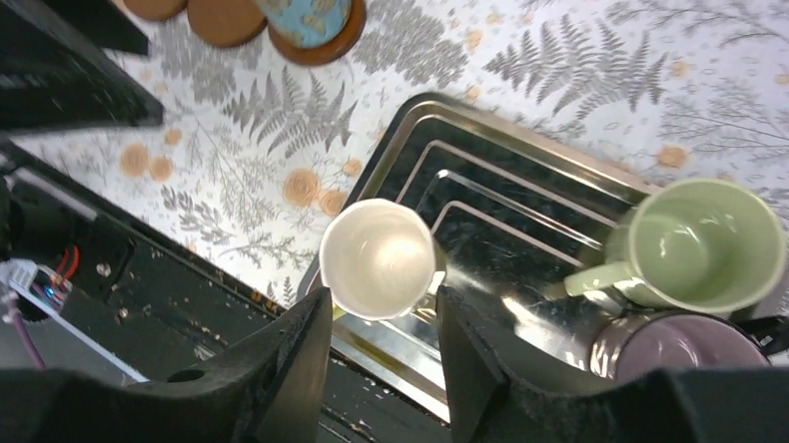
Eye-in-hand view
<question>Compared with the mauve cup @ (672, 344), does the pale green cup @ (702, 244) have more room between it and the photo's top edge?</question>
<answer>no</answer>
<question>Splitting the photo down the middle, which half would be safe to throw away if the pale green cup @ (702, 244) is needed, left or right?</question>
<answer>left</answer>
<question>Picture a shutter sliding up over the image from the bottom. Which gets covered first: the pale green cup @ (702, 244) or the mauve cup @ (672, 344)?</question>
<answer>the mauve cup</answer>
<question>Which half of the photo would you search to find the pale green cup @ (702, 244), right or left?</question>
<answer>right</answer>
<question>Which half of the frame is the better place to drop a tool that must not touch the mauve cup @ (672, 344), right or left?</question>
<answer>left</answer>
